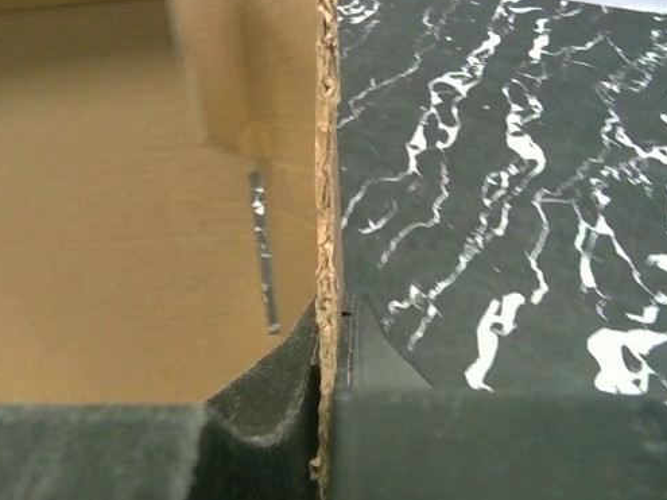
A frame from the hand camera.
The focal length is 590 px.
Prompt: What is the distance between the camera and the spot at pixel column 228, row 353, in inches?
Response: ~7.6 inches

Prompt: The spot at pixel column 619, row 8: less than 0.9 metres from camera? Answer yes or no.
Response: yes

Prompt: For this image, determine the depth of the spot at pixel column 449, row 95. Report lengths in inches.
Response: ~14.6 inches

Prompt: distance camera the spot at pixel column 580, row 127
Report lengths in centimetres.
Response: ~33.4 centimetres

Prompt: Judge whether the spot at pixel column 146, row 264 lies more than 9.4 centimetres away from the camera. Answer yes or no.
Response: yes

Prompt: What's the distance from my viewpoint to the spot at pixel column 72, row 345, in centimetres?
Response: ~19.8 centimetres

